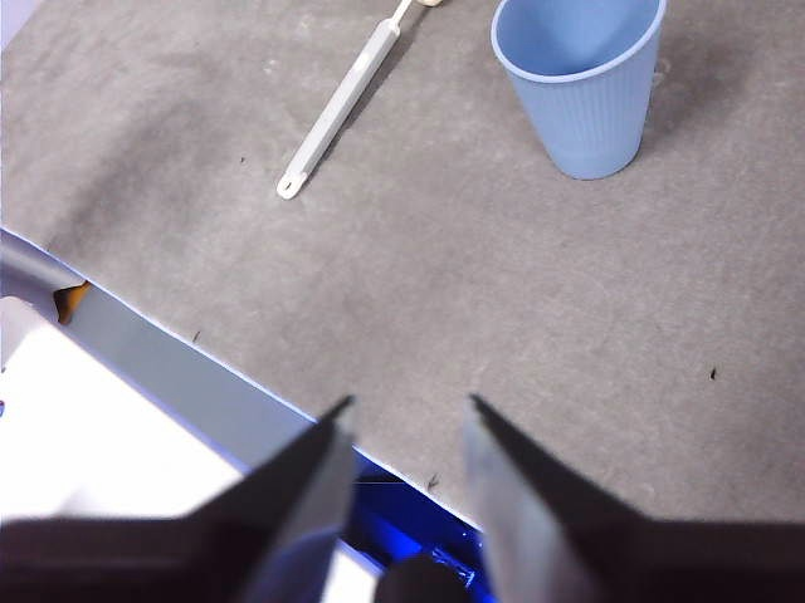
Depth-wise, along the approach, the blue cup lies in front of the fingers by 26 cm.
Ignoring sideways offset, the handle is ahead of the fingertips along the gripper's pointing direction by 39 cm.
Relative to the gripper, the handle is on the left.
